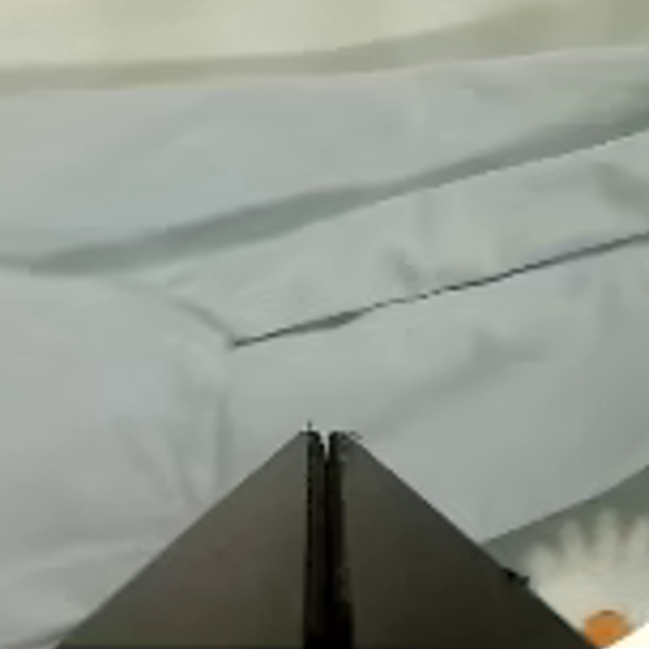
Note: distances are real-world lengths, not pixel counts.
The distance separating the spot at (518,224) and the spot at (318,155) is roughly 3.7 in.
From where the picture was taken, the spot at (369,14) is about 14.6 in away.
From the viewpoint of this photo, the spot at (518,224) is 15.8 in away.
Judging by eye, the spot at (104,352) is 12.4 in from the camera.
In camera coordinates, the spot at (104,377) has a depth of 12.3 in.
